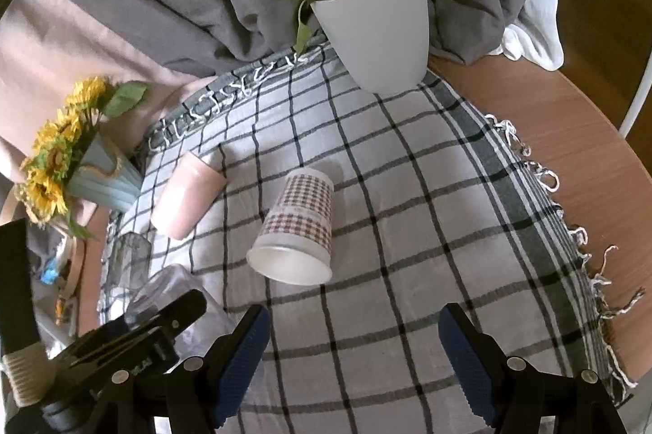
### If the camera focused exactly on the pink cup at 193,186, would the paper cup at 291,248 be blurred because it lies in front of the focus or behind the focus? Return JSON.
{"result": "in front of the focus"}

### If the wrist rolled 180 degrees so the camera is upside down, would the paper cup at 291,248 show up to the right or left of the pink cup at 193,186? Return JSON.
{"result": "left"}

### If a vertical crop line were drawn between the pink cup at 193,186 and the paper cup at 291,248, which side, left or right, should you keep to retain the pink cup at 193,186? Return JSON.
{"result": "left"}

